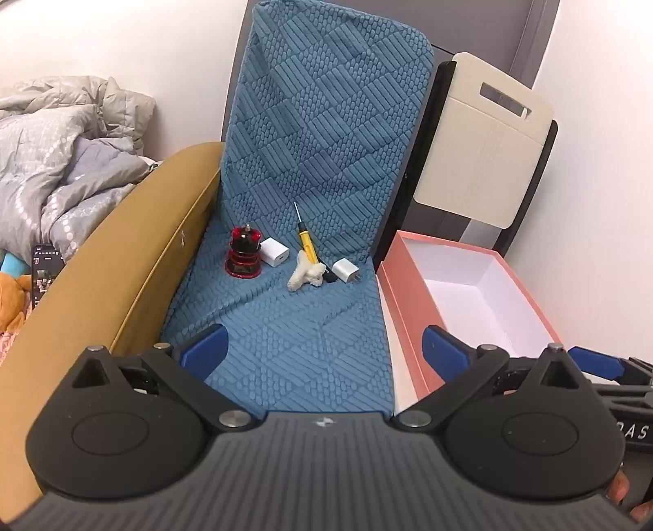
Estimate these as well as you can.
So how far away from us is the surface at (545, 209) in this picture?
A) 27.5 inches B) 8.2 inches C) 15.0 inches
A)
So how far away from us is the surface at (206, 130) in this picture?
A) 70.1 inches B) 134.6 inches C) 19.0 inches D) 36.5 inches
D)
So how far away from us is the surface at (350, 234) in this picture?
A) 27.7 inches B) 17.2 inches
A)
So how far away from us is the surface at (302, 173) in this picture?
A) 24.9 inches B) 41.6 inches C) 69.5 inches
A)
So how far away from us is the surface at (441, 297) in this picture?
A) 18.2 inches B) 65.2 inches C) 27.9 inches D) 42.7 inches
C)
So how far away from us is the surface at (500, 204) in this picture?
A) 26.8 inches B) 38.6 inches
A)
